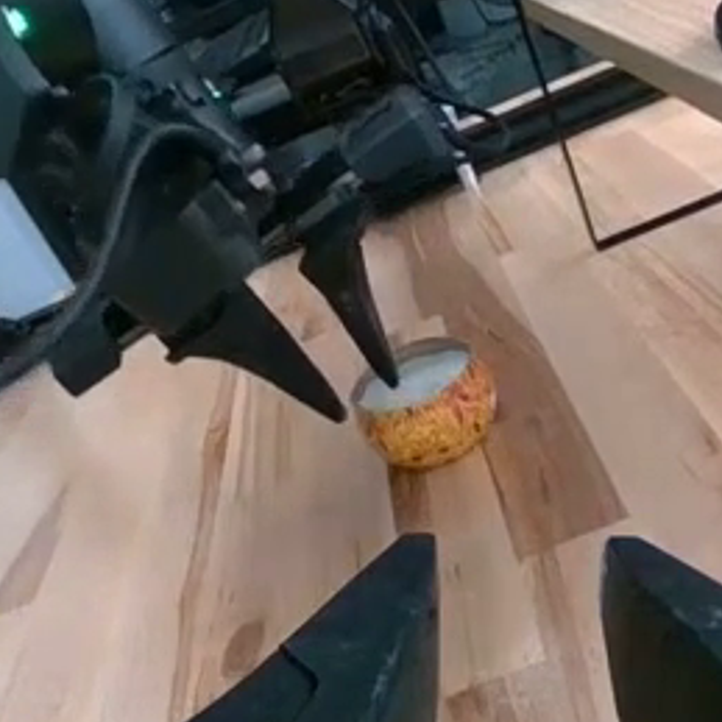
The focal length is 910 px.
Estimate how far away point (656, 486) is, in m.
0.340
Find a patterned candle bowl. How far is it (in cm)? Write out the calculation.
Position in the image: (422, 422)
Edge pixels: (374, 442), (484, 365)
Size in the image = sqrt((484 - 374)**2 + (442 - 365)**2) = 134 px
True size ~ 6.0 cm
Depth = focal length * true size / size in the image = 910 * 6.0 / 134 = 40.7 cm
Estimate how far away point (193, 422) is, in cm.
53.9
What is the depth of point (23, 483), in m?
0.556
